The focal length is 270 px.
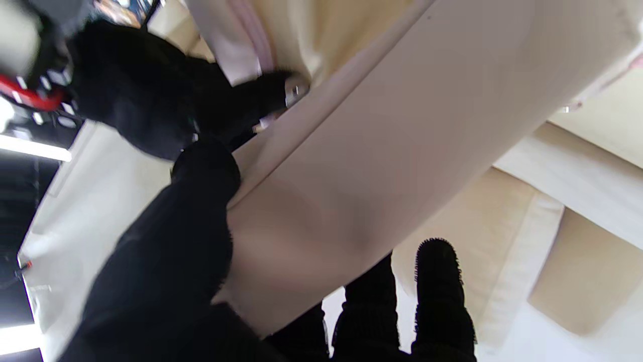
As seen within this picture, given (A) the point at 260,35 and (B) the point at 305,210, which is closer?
(B) the point at 305,210

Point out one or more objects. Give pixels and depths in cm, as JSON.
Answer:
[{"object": "pouch", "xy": [362, 166], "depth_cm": 10.7}]

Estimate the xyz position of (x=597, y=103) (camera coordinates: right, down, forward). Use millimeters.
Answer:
(282, -80, 262)

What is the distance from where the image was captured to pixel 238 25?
14.6 cm

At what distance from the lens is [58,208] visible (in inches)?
32.48

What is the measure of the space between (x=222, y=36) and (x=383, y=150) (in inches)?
4.35

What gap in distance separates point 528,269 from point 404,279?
6.07 inches

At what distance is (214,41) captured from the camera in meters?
0.15

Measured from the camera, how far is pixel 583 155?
12.82 inches

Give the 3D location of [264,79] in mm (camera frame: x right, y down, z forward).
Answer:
(-23, -56, 145)

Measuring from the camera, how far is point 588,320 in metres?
0.31

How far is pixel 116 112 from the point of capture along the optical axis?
135 millimetres

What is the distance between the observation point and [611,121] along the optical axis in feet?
0.89

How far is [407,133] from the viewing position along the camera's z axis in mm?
107

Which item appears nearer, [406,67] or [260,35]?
[406,67]

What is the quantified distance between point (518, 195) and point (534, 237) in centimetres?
5.4

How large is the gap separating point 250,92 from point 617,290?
1.466 feet

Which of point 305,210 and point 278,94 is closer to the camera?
point 305,210
